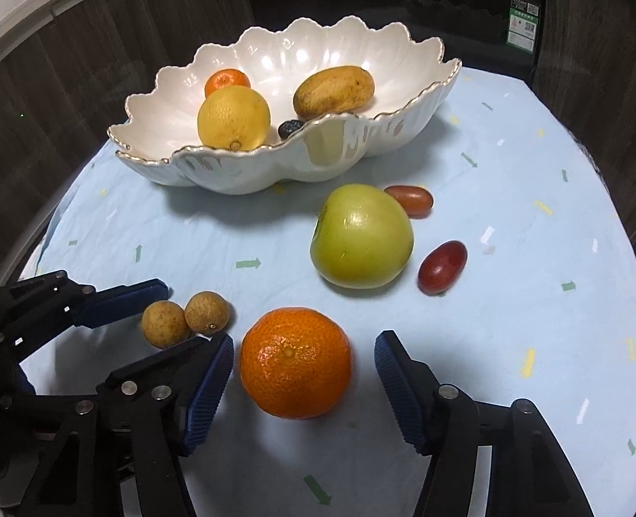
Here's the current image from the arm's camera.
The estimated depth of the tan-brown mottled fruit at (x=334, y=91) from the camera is 19.5 cm.
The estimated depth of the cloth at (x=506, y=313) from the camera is 12.0 cm.
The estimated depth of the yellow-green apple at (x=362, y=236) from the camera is 11.2 cm.
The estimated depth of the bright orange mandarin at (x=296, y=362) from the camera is 9.2 cm.
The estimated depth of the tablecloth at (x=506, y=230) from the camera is 14.5 cm.
